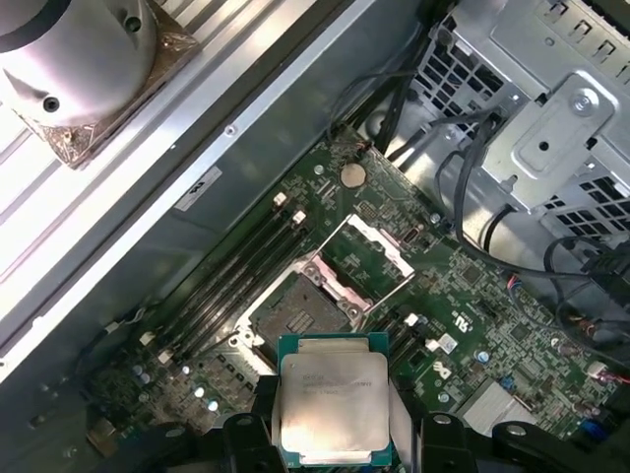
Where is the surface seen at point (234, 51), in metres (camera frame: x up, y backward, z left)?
(0.169, -0.348, 0.070)

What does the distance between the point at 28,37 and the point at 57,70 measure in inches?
1.22

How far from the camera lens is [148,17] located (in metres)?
0.33

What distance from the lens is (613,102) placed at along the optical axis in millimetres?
234

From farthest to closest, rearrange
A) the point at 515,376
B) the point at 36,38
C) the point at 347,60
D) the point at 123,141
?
the point at 123,141 > the point at 515,376 > the point at 36,38 > the point at 347,60

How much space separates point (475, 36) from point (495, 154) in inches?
2.96

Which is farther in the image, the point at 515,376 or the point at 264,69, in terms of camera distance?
the point at 515,376

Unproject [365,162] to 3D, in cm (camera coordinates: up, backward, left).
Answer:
(6.4, -31.7, -4.3)

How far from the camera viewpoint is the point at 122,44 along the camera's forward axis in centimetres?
30.2

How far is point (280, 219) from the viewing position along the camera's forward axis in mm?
311

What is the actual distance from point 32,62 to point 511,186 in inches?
12.91

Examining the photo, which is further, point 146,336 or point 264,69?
point 146,336

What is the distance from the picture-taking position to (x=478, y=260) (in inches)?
12.21

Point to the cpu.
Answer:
(334, 404)

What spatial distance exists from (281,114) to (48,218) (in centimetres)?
25.8

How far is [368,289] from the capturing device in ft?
1.02

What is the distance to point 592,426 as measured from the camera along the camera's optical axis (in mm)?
295

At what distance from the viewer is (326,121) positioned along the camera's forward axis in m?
0.30
